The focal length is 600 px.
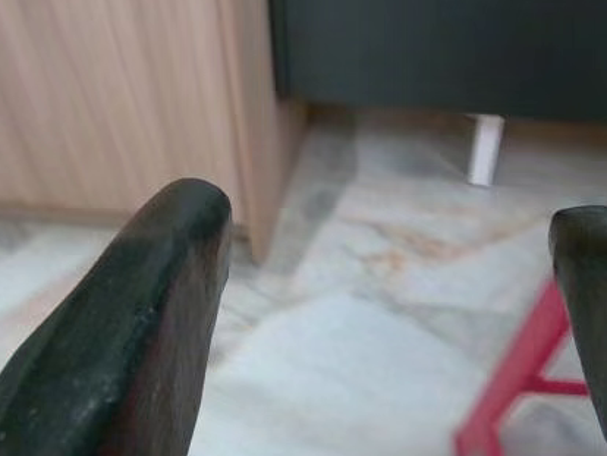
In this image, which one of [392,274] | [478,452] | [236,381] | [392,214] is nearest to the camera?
[478,452]

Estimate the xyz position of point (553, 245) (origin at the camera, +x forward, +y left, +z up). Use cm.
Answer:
(10.4, -4.5, -0.3)

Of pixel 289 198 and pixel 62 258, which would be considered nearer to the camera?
pixel 62 258

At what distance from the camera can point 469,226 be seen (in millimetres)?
1061

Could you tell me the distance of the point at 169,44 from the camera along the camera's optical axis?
0.744 metres

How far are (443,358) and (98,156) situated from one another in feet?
1.923

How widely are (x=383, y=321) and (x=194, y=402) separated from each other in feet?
2.751

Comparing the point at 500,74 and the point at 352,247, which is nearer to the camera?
the point at 500,74

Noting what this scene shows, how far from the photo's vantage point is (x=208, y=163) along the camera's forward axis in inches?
34.19

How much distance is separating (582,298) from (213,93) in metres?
0.735

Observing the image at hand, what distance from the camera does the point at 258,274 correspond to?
0.990 meters

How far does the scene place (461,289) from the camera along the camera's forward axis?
0.948m

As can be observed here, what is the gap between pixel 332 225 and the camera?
1.073 metres

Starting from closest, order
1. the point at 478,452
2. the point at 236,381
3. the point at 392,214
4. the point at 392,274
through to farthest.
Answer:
1. the point at 478,452
2. the point at 236,381
3. the point at 392,274
4. the point at 392,214

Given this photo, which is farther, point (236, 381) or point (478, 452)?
point (236, 381)

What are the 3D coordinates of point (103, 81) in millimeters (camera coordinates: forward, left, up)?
(802, 267, 197)

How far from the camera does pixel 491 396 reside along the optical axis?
2.108 ft

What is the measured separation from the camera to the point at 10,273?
99.9 cm

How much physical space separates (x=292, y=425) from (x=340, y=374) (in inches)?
3.90

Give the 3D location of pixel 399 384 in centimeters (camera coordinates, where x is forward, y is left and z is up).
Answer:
(82.9, -13.4, -21.7)

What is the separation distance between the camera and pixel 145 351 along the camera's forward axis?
6.4 cm

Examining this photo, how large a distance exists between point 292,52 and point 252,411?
0.524 m

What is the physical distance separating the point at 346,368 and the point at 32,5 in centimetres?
63.0
